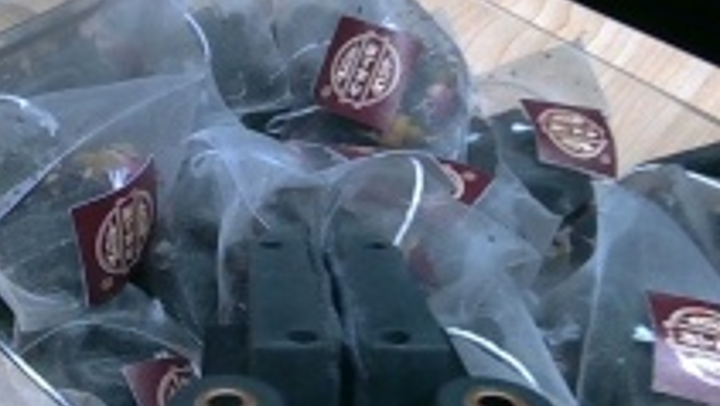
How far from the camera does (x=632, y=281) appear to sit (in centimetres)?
13.6

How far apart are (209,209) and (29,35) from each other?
0.050 m

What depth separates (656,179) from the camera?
156 millimetres

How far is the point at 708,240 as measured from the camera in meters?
0.168

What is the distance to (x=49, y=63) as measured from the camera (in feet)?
0.435

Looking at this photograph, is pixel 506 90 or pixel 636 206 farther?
pixel 506 90

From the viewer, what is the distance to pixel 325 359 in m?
0.078

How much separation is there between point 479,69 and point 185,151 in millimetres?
91

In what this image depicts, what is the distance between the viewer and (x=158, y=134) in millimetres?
123

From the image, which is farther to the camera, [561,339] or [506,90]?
[506,90]

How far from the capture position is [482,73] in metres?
0.191

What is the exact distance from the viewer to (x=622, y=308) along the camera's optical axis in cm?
13.2

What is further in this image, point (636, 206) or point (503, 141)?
point (503, 141)

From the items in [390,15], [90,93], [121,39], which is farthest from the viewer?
[390,15]

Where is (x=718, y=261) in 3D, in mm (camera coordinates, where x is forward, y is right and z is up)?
(167, 74, -12)

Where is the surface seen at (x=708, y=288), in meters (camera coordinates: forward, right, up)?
(0.140, 0.060, -0.015)

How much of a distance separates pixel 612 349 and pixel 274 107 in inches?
3.48

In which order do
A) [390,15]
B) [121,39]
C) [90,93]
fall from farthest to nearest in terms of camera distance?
[390,15] → [121,39] → [90,93]

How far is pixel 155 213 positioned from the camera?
123 mm

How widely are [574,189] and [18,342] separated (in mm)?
115

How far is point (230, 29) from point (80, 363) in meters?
0.090

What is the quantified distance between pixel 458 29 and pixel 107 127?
0.351ft

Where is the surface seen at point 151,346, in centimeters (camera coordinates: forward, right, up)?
(11.5, -3.4, -2.3)
